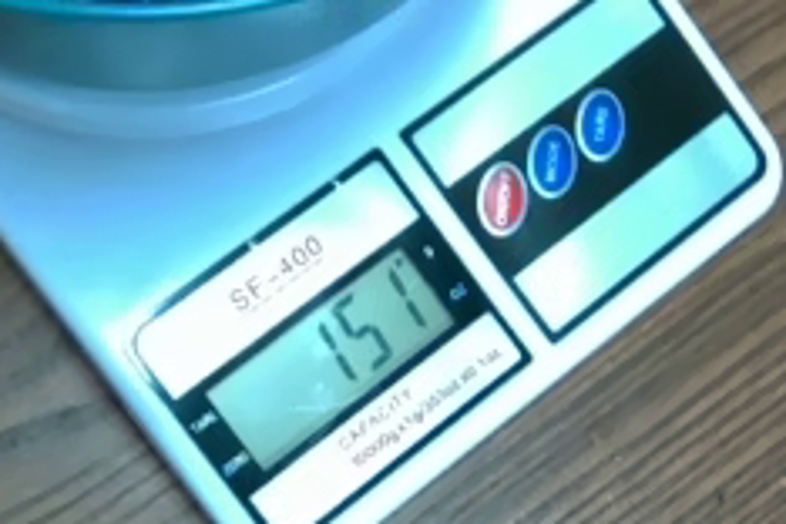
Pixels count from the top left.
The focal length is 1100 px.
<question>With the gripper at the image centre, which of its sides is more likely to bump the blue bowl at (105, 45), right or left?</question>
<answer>Left</answer>
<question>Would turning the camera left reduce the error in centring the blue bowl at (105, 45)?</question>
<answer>Yes</answer>
